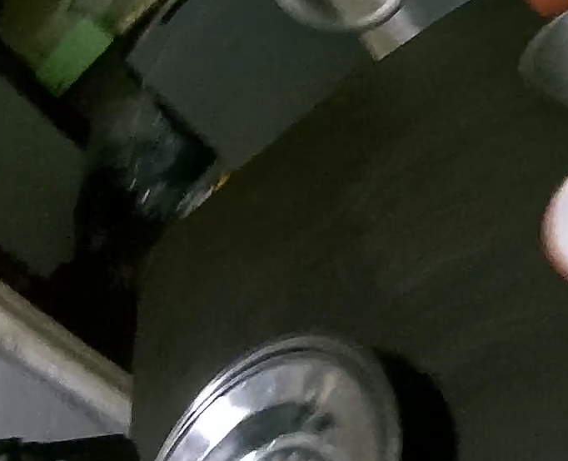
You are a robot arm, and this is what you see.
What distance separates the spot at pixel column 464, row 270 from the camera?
0.292 metres

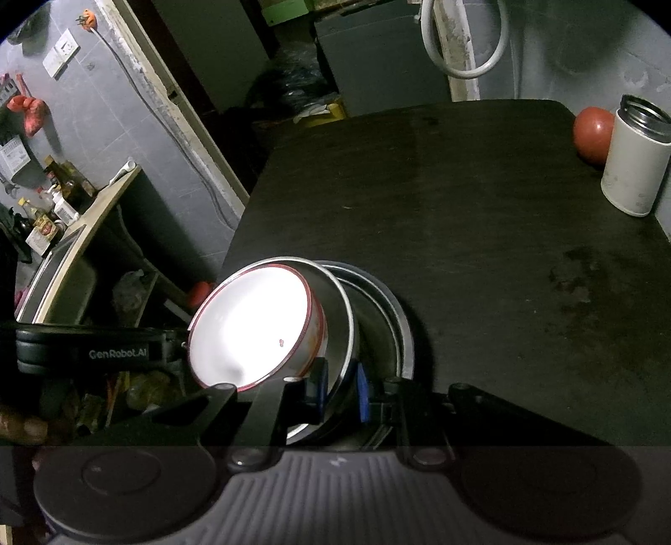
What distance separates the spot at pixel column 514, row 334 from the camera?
0.189 metres

